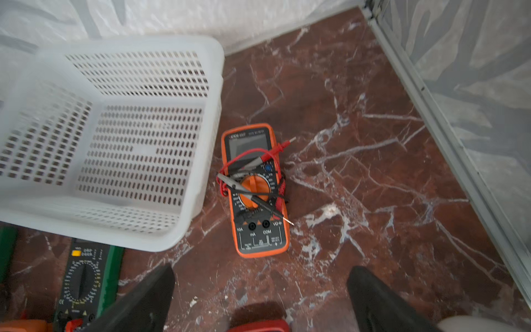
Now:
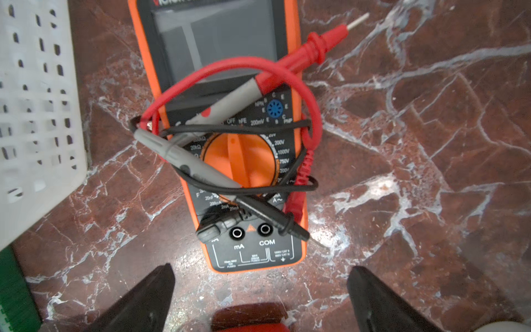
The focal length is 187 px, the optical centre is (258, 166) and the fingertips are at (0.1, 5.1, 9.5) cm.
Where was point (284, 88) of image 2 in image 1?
[271, 160]
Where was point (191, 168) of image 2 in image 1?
[236, 186]
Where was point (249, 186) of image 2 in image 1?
[258, 194]
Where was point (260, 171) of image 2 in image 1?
[263, 192]
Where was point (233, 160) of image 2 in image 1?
[251, 186]
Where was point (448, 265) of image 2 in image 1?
[388, 264]
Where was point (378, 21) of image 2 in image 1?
[311, 139]
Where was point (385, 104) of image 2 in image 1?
[321, 169]
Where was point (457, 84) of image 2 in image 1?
[352, 160]
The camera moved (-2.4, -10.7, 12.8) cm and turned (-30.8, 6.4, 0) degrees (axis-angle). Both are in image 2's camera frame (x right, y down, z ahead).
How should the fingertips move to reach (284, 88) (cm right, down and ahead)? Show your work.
In image 1: (271, 160)
Lens distortion: small, but non-square pixels can throw off triangulation
Estimated depth: about 9.7 cm
Right of the camera: about 1.3 cm
Down from the camera: about -3.8 cm
Offset = (right, down, depth) - fingertips = (1.3, -3.8, 9.7) - (0.1, 5.1, 9.5) = (1.2, -8.9, 0.2) cm
Between the fingers? no
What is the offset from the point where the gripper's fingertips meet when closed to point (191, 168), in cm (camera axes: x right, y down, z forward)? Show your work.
In image 1: (236, 186)
Lens distortion: small
With the camera's turn undone = (236, 186) rotated by (30.8, -6.4, 0) degrees = (211, 79)
Shift in y = 79 - 168 = -89 px
Pixels from centre = 79 - 166 = -87 px
Depth = (focal length * move down - pixels from centre * move ahead) / shift = (187 * (-10.7) - (-87) * 12.8) / (-89) = (-2000.9 - (-1113.6)) / (-89) = -887.3 / (-89) = 10.0 cm
Right of the camera = (x - centre x) * depth / focal length = (191 - 258) * 10.0 / 187 = -3.6 cm
Down from the camera = (y - centre y) * depth / focal length = (168 - 166) * 10.0 / 187 = 0.1 cm
Offset = (right, down, depth) - fingertips = (-3.6, 0.1, 10.0) - (0.1, 5.1, 9.5) = (-3.7, -5.0, 0.5) cm
Between the fingers? no
